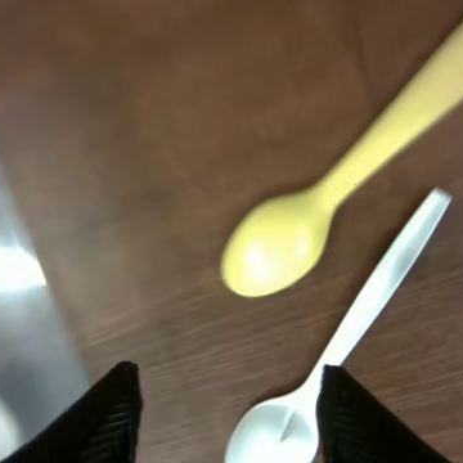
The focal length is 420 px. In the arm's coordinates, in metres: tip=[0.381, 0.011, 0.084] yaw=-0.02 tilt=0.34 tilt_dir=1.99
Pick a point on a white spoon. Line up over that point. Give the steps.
White spoon: pixel (274, 436)
Spot straight below the gripper: (258, 289)
Error right in the picture ≈ 0.008 m
Error up in the picture ≈ -0.073 m
Picture right, in the arm's axes = (cos(yaw), sin(yaw)) = (cos(-0.02), sin(-0.02)) = (1.000, -0.020)
Picture up, in the arm's axes = (-sin(yaw), cos(yaw)) = (0.020, 1.000)
Move = error right × picture right + error up × picture up = 0.008 × (1.000, -0.020) + (-0.073) × (0.020, 1.000) = (0.007, -0.073) m
Goal = tip + move = (0.381, 0.011) + (0.007, -0.073) = (0.388, -0.062) m
Distance to move = √(0.007² + (-0.073)²) = 0.073 m
Lined up to begin with (within 0.02 m)? 0.073 ≥ 0.02, so no
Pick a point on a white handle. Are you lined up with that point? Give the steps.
White handle: pixel (394, 265)
Spot straight below the gripper: (258, 289)
Error right in the picture ≈ 0.056 m
Error up in the picture ≈ 0.011 m
Picture right, in the arm's axes = (cos(yaw), sin(yaw)) = (cos(-0.02), sin(-0.02)) = (1.000, -0.020)
Picture up, in the arm's axes = (-sin(yaw), cos(yaw)) = (0.020, 1.000)
Move = error right × picture right + error up × picture up = 0.056 × (1.000, -0.020) + 0.011 × (0.020, 1.000) = (0.056, 0.010) m
Goal = tip + move = (0.381, 0.011) + (0.056, 0.010) = (0.437, 0.021) m
Distance to move = √(0.056² + 0.010²) = 0.057 m
Lined up (within 0.02 m)? 0.057 ≥ 0.02, so no
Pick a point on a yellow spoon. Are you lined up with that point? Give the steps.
Yellow spoon: pixel (274, 250)
Spot straight below the gripper: (258, 289)
Error right in the picture ≈ 0.007 m
Error up in the picture ≈ 0.018 m
Picture right, in the arm's axes = (cos(yaw), sin(yaw)) = (cos(-0.02), sin(-0.02)) = (1.000, -0.020)
Picture up, in the arm's axes = (-sin(yaw), cos(yaw)) = (0.020, 1.000)
Move = error right × picture right + error up × picture up = 0.007 × (1.000, -0.020) + 0.018 × (0.020, 1.000) = (0.007, 0.018) m
Goal = tip + move = (0.381, 0.011) + (0.007, 0.018) = (0.388, 0.029) m
Distance to move = √(0.007² + 0.018²) = 0.019 m
Lined up (within 0.02 m)? 0.019 < 0.02, so yes
